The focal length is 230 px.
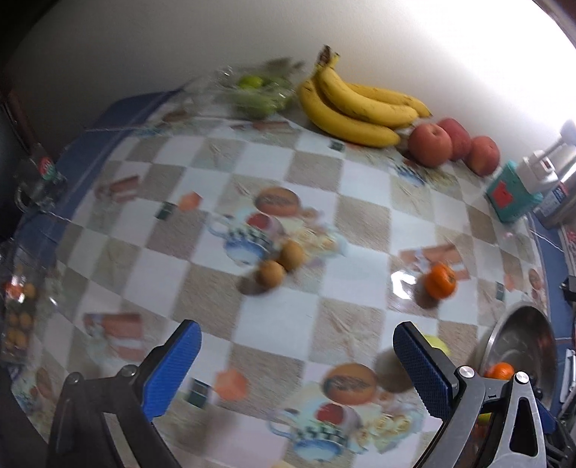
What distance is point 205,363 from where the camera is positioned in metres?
0.173

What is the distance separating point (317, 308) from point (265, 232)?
0.095 meters

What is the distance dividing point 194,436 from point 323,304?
0.179 metres

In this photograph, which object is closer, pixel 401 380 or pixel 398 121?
pixel 401 380

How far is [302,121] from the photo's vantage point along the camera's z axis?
1.154 ft

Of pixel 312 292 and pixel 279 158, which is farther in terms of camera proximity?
pixel 279 158

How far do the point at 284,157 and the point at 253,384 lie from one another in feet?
0.873

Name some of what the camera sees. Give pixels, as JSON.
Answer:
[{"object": "green fruit", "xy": [436, 343]}]

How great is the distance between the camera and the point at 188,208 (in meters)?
0.255

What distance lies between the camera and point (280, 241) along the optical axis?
0.777ft

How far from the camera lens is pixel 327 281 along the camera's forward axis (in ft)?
0.713

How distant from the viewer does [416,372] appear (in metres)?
0.075

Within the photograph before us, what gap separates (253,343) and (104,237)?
0.237 metres

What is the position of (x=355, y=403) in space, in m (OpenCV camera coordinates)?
(0.059, 0.149, 0.158)

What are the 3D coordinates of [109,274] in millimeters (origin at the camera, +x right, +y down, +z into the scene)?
(-210, 42, 210)

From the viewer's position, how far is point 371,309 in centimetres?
20.4

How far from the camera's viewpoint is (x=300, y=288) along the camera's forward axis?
0.213 meters

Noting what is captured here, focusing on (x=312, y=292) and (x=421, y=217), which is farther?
(x=421, y=217)
